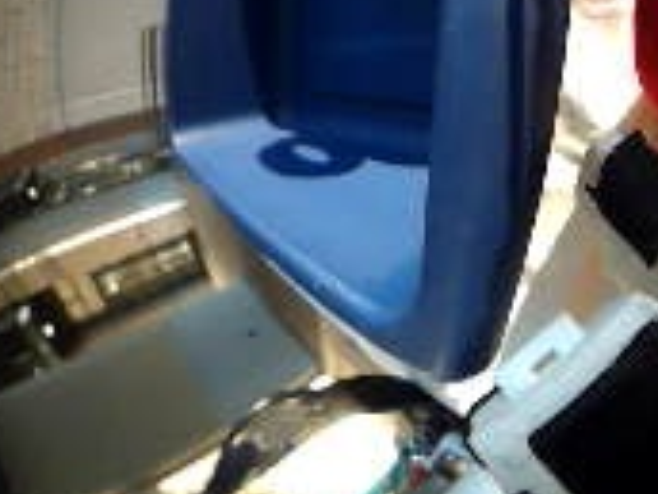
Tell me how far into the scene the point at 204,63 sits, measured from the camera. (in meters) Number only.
0.189
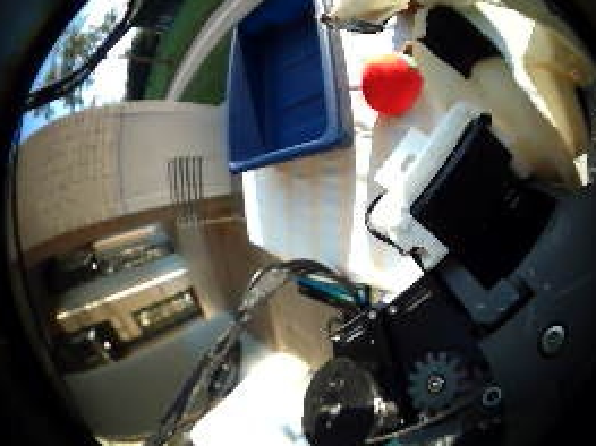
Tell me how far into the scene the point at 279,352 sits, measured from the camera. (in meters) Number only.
2.546
